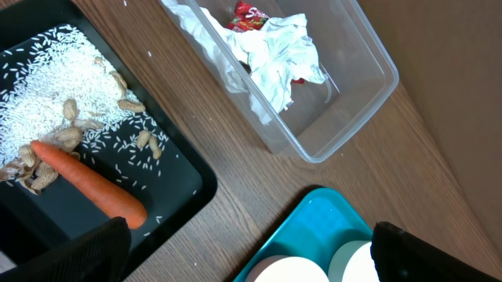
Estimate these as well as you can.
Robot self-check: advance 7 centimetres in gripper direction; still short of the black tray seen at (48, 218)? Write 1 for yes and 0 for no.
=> 1
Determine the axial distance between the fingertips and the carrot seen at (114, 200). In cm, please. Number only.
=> 13.9
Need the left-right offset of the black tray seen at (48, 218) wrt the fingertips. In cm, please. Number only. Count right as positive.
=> -21.4
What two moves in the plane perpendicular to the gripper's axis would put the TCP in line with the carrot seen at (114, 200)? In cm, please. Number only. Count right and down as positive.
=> -14.3, 9.9
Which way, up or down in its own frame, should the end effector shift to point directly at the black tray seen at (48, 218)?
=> down
